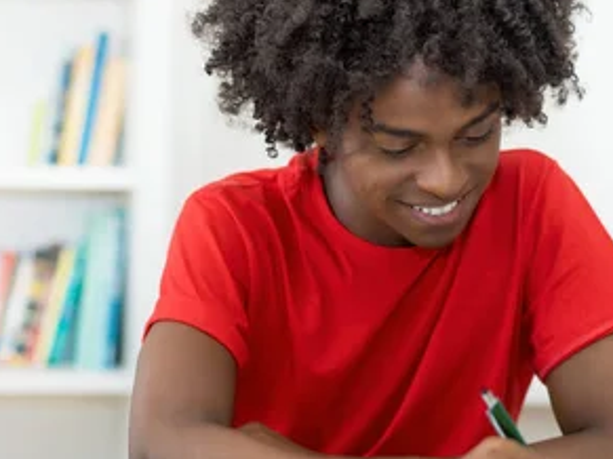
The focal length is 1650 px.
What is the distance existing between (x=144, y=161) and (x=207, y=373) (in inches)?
43.5

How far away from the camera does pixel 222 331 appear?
1.73 meters

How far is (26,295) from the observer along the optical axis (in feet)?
9.38

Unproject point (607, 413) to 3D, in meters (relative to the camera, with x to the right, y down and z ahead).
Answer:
(0.32, 0.19, 1.74)

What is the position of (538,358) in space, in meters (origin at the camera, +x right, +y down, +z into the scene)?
(0.26, 0.15, 1.86)

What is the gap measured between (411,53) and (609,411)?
431 millimetres

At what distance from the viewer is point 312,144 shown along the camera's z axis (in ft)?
6.52

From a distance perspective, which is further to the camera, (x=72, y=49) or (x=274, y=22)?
(x=72, y=49)

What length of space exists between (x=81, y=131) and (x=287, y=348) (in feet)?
3.50

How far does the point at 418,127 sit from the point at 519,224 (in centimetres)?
30

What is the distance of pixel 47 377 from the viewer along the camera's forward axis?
2.78 metres

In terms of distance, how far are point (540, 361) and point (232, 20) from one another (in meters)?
0.52

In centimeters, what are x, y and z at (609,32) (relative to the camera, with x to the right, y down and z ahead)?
(49, -32, 268)

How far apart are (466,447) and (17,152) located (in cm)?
133

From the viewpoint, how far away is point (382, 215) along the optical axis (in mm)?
1820

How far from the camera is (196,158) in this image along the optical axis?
9.20 ft

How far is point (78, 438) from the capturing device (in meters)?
3.02

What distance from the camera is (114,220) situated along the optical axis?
284cm

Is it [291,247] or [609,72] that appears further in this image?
[609,72]

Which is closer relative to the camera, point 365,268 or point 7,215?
point 365,268

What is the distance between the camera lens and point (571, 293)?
1.85 m
